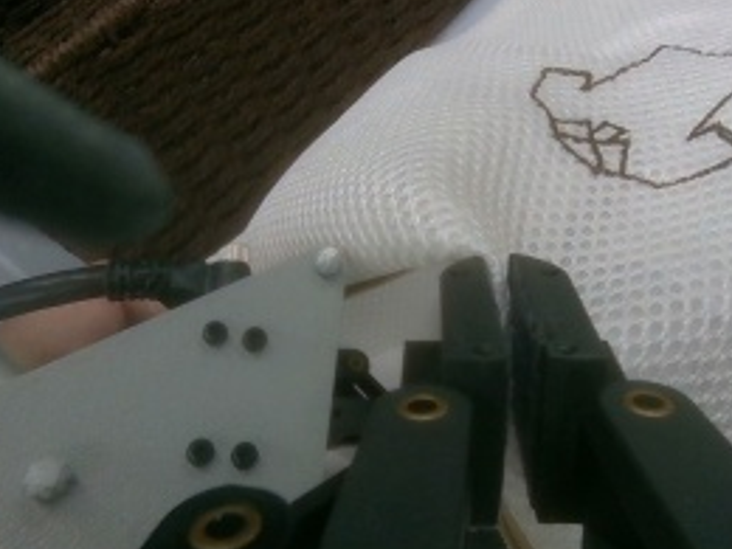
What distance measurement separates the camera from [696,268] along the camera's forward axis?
11.1 cm

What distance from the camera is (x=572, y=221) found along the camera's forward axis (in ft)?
0.413

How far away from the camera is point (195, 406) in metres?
0.108

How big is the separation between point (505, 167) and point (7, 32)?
43.1 centimetres

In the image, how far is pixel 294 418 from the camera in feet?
0.373

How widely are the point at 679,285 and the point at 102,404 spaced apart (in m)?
0.102

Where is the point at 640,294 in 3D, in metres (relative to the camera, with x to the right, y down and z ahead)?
(0.052, 0.004, 0.110)

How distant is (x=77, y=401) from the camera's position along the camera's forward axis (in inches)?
3.98

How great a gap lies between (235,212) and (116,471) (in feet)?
0.680

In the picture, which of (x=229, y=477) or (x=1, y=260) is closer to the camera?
(x=229, y=477)

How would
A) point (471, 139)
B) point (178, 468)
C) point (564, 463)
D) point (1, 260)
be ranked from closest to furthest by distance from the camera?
point (564, 463) < point (178, 468) < point (471, 139) < point (1, 260)

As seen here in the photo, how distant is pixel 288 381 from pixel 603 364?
0.061 metres

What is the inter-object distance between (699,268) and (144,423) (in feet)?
0.337

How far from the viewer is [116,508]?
3.89 inches

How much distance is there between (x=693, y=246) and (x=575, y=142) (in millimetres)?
43

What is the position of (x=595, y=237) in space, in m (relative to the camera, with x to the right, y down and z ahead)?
(0.047, -0.008, 0.122)

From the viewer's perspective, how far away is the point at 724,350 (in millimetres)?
105

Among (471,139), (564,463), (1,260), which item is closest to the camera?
(564,463)

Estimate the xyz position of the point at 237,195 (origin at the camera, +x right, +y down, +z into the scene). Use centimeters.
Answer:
(-5.9, -3.7, 29.5)

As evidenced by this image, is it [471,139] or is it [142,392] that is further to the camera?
[471,139]

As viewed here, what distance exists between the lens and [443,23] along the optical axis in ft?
1.081

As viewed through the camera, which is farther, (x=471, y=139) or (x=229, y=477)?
(x=471, y=139)

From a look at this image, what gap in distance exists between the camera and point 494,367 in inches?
3.00
